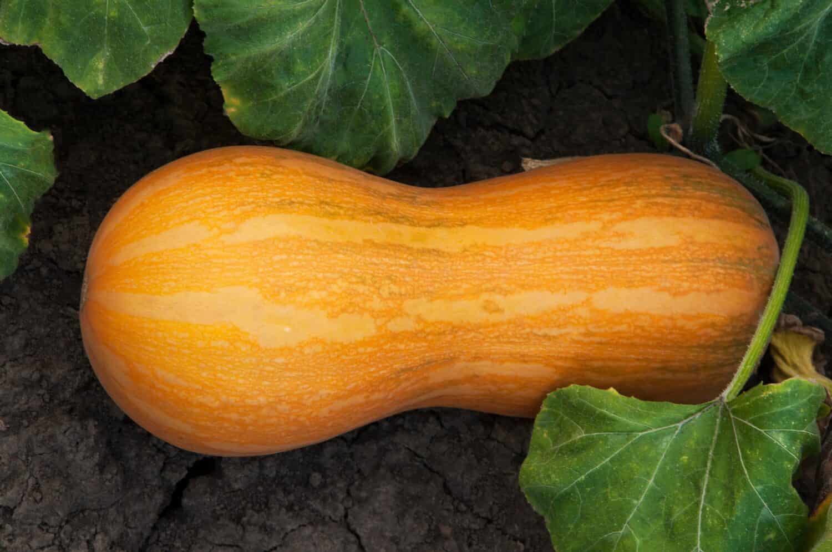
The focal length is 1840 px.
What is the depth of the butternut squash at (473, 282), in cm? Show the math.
Endpoints: (82, 300), (767, 300)
Real span ≈ 36.3 cm
Span in the image = 767 - 82 = 685 px
Distance from the camera = focal length × real span / span in the image = 1840 × 36.3 / 685 = 97.5 cm
